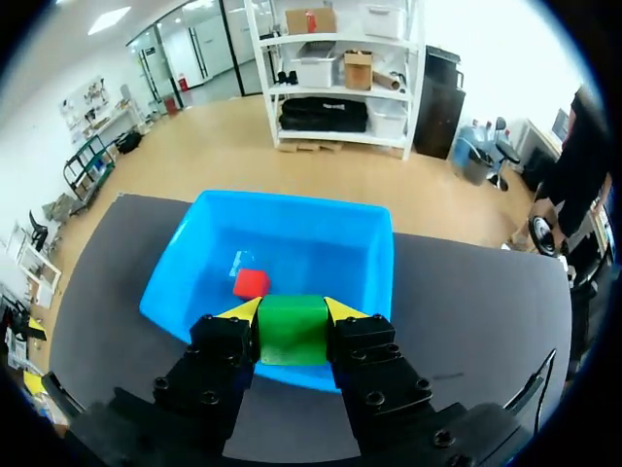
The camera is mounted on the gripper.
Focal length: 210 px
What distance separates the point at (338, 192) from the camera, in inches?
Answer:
52.2 inches
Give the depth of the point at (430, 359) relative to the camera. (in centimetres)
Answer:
15.6 centimetres
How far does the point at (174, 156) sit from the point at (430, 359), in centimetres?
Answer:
259.4 centimetres
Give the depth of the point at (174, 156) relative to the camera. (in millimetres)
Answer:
1960 millimetres
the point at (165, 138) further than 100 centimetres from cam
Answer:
yes
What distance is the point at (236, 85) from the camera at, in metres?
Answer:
2.728 metres
